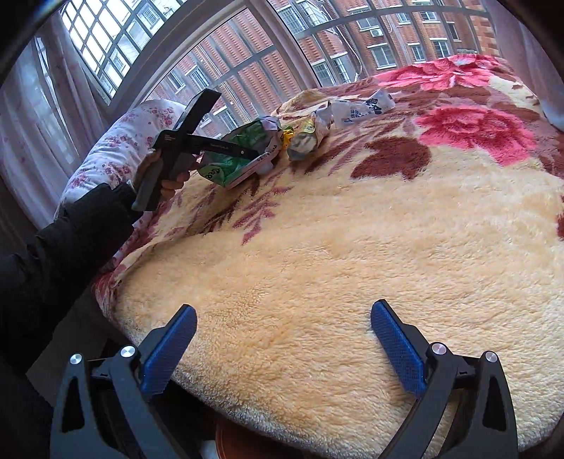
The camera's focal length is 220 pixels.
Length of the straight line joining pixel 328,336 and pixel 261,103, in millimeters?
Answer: 842 millimetres.
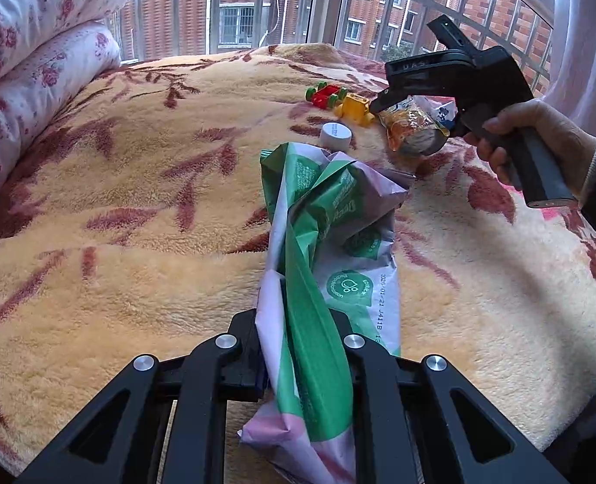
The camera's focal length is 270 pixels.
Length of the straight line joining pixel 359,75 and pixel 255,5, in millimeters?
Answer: 344 millimetres.
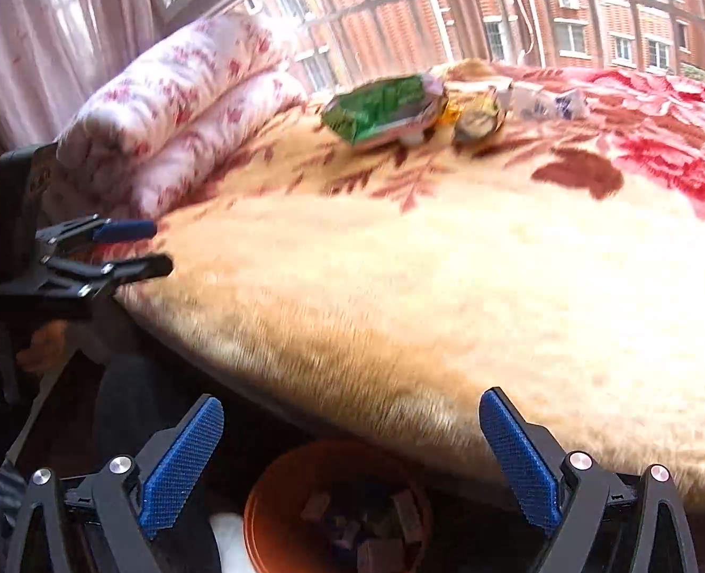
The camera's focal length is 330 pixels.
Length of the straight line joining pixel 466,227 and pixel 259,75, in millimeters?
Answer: 682 millimetres.
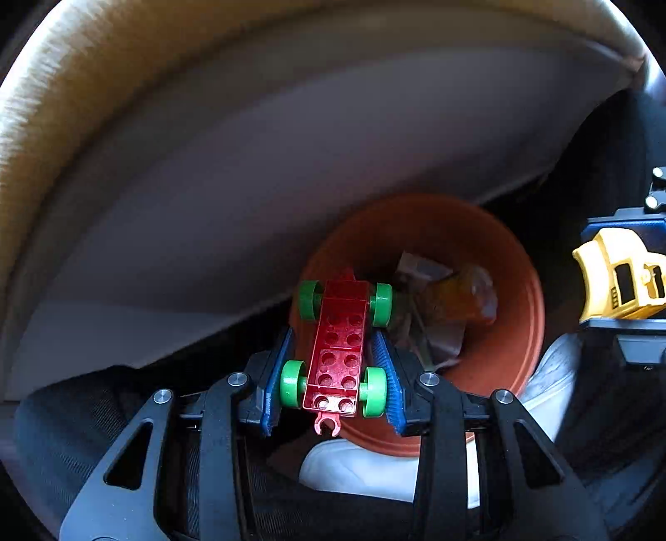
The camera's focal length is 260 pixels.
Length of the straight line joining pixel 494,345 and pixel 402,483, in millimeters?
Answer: 178 millimetres.
